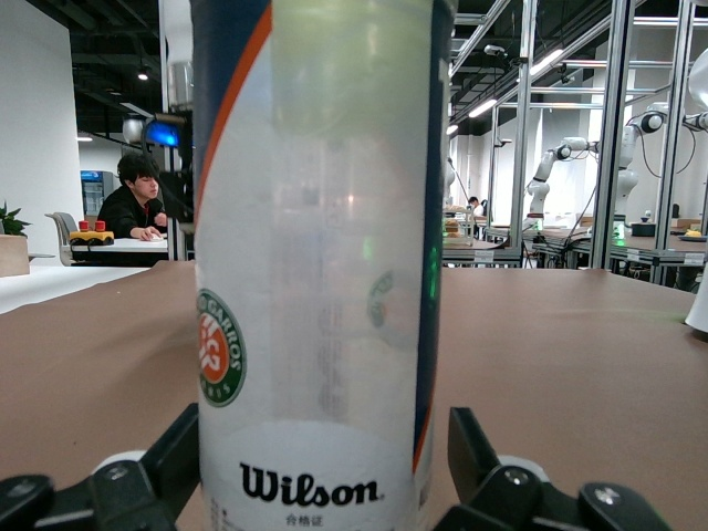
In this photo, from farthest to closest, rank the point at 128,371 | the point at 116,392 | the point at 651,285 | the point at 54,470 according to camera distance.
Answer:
the point at 651,285 → the point at 128,371 → the point at 116,392 → the point at 54,470

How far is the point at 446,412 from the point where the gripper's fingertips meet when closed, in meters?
0.194

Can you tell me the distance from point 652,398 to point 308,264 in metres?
0.388

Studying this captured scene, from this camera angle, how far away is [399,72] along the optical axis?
96 millimetres

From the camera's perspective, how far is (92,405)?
33.4cm

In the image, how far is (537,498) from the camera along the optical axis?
0.099 metres

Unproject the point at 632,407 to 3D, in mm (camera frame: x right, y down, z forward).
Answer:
(223, 111, 345)

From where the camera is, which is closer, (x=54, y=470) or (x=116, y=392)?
(x=54, y=470)

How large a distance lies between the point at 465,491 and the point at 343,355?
61 millimetres

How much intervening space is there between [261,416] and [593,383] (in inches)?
15.04

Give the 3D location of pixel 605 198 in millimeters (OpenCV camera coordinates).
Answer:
(660, -191, 1133)

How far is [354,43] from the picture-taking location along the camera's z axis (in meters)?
0.092

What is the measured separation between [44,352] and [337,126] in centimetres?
50.5

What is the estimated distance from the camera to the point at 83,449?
0.274 m

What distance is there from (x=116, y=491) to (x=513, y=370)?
391 mm

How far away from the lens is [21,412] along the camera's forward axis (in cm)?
32.2

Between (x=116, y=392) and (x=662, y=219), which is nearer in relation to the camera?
(x=116, y=392)

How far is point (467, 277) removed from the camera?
1017mm

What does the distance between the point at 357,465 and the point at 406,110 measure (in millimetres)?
86

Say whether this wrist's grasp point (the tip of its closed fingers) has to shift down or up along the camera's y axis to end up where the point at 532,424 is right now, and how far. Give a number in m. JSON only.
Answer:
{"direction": "down", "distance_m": 0.052}

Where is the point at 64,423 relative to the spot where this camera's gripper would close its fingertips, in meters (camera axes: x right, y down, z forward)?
(-0.201, 0.048, 0.142)

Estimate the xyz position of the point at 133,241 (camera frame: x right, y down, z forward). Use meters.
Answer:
(-1.022, -0.130, 1.943)

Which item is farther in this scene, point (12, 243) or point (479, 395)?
point (12, 243)

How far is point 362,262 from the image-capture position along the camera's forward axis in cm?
10.0

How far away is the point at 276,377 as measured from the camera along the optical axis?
0.337 ft

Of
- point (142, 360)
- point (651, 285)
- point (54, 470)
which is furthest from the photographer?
point (651, 285)

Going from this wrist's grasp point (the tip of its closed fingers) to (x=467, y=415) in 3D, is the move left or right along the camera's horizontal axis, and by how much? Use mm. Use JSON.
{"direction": "right", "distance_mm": 47}
